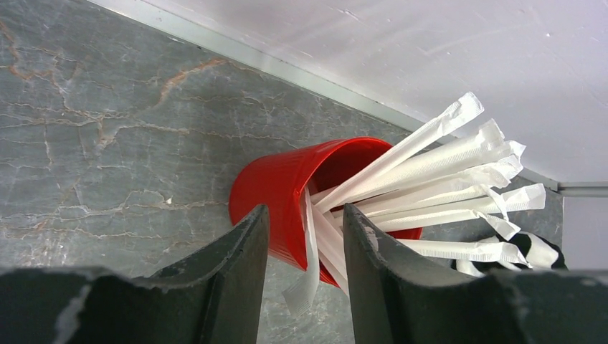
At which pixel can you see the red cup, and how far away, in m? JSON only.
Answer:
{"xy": [269, 190], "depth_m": 0.231}

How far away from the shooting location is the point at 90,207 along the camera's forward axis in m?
0.255

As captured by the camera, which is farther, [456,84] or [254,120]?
[456,84]

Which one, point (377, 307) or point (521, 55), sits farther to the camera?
point (521, 55)

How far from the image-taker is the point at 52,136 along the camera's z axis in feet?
0.803

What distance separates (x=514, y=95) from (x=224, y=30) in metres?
0.335

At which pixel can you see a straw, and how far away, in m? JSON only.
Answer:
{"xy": [310, 247], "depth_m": 0.185}

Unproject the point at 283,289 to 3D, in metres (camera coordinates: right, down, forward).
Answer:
(-0.028, 0.127, 0.338)

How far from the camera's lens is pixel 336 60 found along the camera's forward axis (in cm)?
34.7

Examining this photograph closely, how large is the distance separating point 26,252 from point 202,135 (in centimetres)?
16.3

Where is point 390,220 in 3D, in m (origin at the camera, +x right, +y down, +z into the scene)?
(0.060, 0.035, 0.229)

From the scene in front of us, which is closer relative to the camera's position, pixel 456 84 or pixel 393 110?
pixel 456 84

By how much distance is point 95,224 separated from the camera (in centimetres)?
25.6

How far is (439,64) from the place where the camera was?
12.83 inches

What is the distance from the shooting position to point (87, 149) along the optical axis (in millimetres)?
256

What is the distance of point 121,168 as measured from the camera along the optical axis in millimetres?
267

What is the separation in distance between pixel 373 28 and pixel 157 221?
0.871 feet

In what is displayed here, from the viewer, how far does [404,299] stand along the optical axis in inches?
2.02

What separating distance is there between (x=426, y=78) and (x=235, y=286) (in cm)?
34.7
